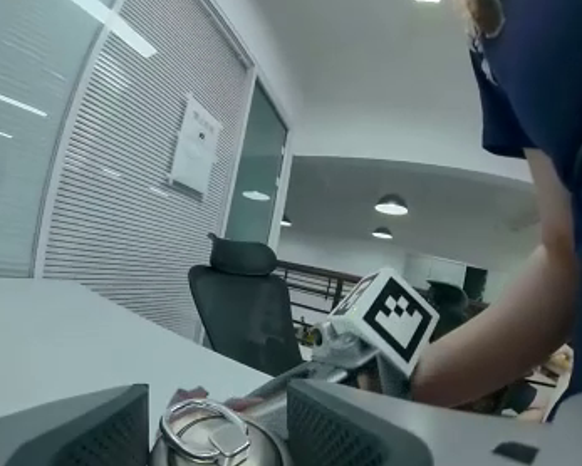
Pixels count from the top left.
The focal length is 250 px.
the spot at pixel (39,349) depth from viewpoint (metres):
0.22
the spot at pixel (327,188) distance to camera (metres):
4.14
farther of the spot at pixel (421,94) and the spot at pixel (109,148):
spot at pixel (421,94)
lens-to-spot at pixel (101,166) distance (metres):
0.74
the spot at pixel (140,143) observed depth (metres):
0.90
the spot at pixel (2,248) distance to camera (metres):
0.42
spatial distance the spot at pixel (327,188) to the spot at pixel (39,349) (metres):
4.12
